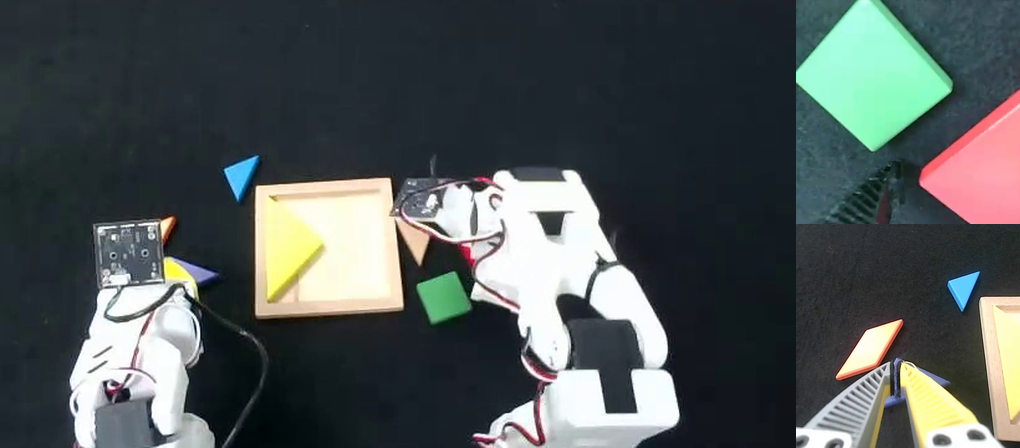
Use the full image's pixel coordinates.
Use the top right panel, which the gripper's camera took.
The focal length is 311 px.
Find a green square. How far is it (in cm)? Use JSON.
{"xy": [872, 80], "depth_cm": 9.4}
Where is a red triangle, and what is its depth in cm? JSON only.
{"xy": [1019, 167], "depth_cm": 10.7}
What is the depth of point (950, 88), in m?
0.095
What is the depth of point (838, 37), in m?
0.089
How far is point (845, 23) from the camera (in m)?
0.087
